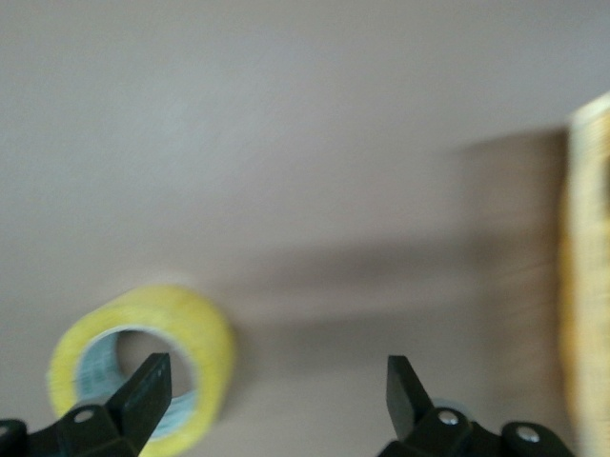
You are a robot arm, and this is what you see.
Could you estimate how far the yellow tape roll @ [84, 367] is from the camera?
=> 0.234 meters or so.
